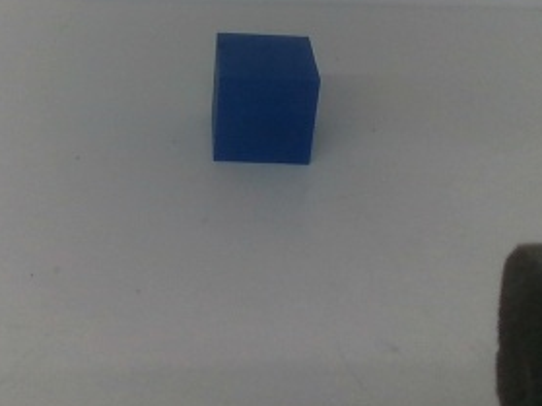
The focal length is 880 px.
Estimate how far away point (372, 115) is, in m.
0.513
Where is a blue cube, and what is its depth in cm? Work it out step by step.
Position in the image: (265, 92)
Endpoints: (262, 163), (269, 35)
Span in pixels = √((269 − 262)² + (163 − 35)²) = 128 px
True span ≈ 6.9 cm
Depth = focal length × true span / span in pixels = 880 × 6.9 / 128 = 47.4 cm
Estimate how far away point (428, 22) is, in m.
0.637
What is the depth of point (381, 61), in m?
0.579
